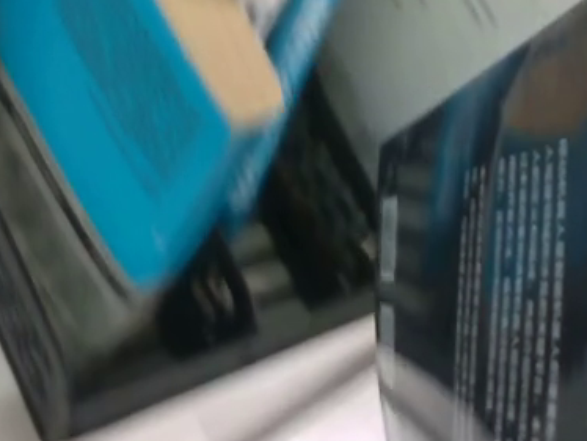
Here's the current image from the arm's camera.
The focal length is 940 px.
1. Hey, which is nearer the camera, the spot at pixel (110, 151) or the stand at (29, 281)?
the spot at pixel (110, 151)
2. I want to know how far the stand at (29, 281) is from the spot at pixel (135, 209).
9.7 centimeters
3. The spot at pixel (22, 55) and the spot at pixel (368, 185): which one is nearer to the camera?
the spot at pixel (22, 55)
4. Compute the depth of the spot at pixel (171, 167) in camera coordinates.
32.3 centimeters
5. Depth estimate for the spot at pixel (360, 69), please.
52.1 centimeters
